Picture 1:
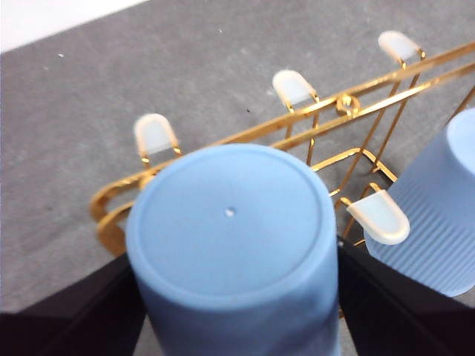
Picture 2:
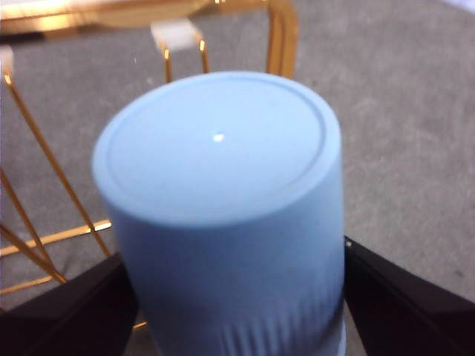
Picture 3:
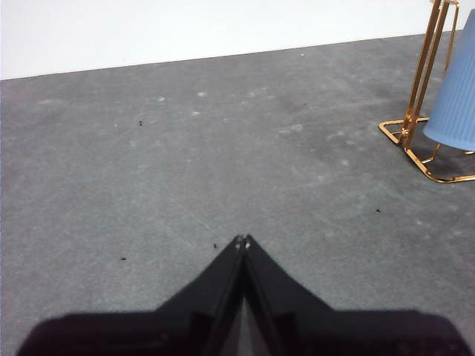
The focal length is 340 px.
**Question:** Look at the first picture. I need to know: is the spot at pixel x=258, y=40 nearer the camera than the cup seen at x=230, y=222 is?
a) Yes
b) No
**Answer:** b

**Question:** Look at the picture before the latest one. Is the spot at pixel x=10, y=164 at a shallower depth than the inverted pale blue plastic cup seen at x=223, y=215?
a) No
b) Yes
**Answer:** a

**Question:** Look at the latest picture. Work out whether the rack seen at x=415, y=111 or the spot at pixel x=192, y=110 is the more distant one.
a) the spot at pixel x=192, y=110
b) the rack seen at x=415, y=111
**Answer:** a

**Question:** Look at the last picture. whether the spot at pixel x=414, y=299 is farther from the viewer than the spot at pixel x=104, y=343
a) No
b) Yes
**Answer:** b

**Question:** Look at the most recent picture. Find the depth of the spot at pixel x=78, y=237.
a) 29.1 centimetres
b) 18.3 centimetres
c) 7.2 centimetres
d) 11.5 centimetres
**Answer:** a

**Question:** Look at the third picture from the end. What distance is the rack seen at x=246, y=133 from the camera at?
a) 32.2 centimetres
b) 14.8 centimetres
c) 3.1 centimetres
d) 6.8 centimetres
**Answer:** b

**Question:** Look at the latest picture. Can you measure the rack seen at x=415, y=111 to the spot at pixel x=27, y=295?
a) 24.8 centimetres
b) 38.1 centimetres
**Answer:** b

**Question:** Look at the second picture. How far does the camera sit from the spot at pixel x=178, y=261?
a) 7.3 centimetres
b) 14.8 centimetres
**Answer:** a

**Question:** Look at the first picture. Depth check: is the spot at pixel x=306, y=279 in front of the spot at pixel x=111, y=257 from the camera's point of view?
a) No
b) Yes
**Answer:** b

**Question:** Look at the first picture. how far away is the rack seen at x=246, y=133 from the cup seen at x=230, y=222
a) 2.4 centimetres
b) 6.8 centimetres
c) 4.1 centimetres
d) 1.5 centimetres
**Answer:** b

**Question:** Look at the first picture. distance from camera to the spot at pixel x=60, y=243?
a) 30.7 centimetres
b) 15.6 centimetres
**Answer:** a

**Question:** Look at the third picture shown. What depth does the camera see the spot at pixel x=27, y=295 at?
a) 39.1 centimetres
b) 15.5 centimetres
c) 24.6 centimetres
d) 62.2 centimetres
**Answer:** c

